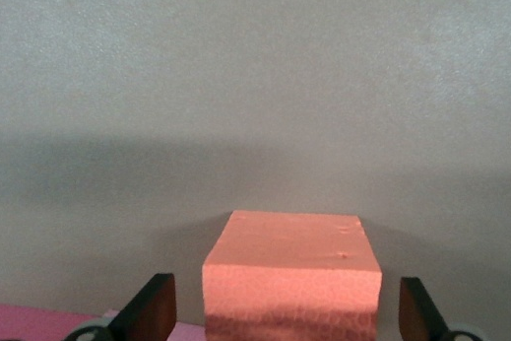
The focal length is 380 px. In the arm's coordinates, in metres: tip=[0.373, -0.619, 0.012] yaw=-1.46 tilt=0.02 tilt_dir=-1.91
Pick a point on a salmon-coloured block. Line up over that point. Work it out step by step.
Salmon-coloured block: pixel (292, 280)
Where the gripper would land: (288, 296)
Error right in the picture ≈ 0.004 m
Error up in the picture ≈ 0.024 m
Picture right, in the arm's axes = (cos(yaw), sin(yaw)) = (cos(-1.46), sin(-1.46)) = (0.111, -0.994)
Picture up, in the arm's axes = (-sin(yaw), cos(yaw)) = (0.994, 0.111)
Move = error right × picture right + error up × picture up = 0.004 × (0.111, -0.994) + 0.024 × (0.994, 0.111) = (0.024, -0.001) m
Goal = tip + move = (0.373, -0.619) + (0.024, -0.001) = (0.397, -0.620) m
Length of the move = √(0.024² + (-0.001)²) = 0.024 m
Lined up to begin with (within 0.02 m)? 0.024 ≥ 0.02, so no
